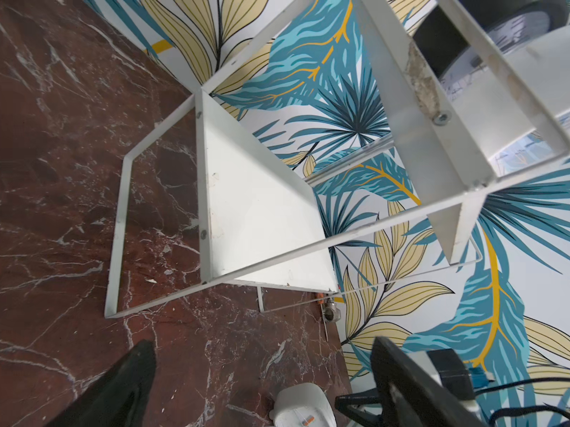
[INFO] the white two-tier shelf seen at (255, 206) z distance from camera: 0.27 m
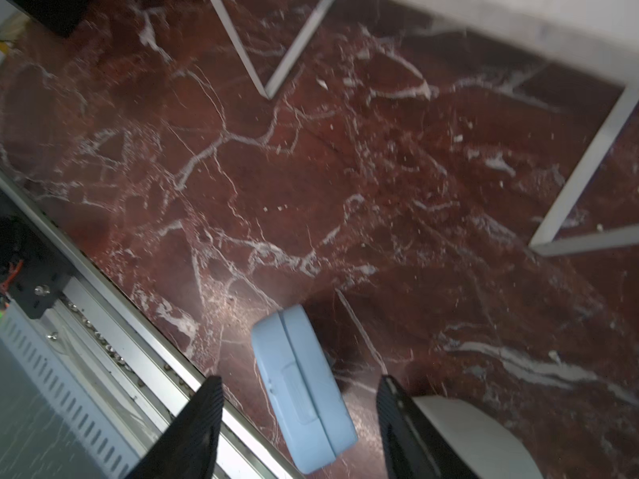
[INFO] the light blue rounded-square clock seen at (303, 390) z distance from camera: 0.15 m
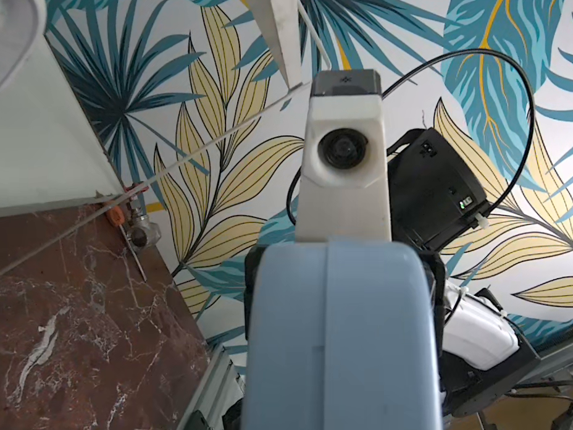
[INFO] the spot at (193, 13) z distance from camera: 0.76 m
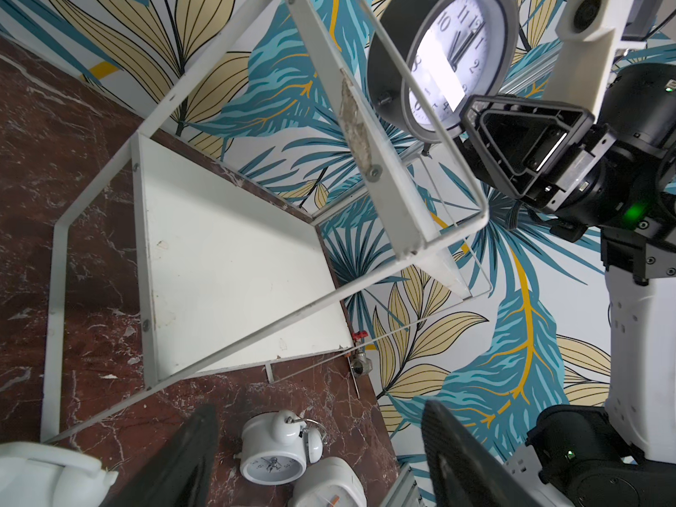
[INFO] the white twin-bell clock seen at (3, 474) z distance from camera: 0.14 m
